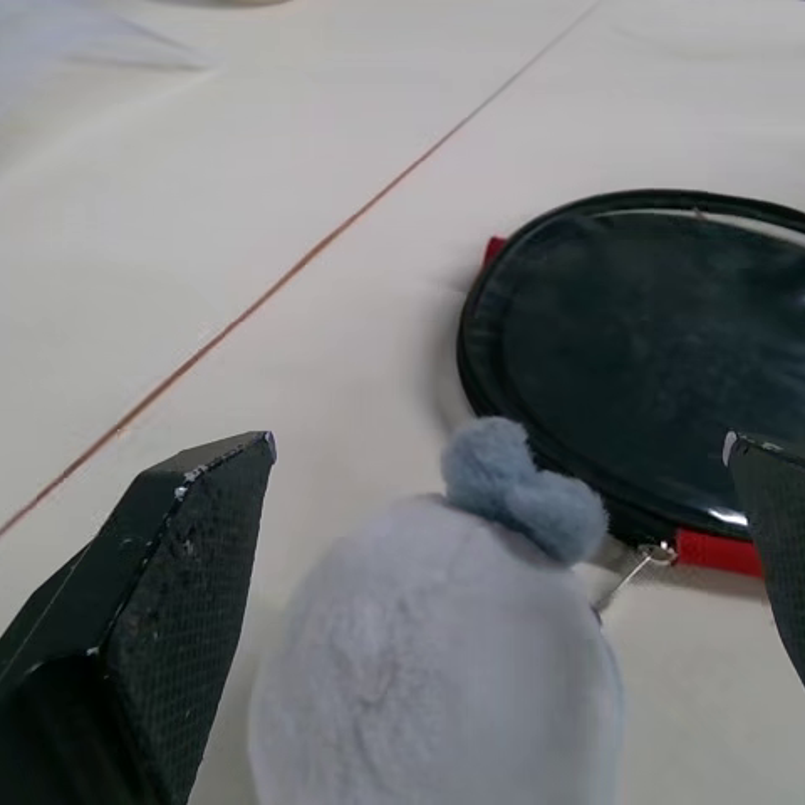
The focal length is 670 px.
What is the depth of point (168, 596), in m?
0.07
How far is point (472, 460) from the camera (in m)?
0.12
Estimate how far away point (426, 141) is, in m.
0.35
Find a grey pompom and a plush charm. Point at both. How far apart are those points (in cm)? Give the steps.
Grey pompom: at (493, 478), depth ≈ 12.0 cm
Plush charm: at (441, 671), depth ≈ 10.4 cm
Offset across the image ≈ 3.0 cm
Depth offset = 12.0 - 10.4 = 1.6 cm
Straight-line distance = √(offset across the image² + depth offset²) = √(3.0² + 1.6²) = 3.4 cm
